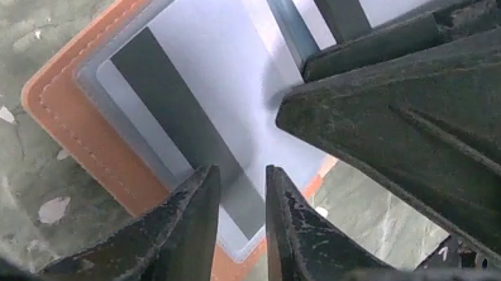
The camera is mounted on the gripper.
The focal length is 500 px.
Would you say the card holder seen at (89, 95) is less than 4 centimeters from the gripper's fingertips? No.
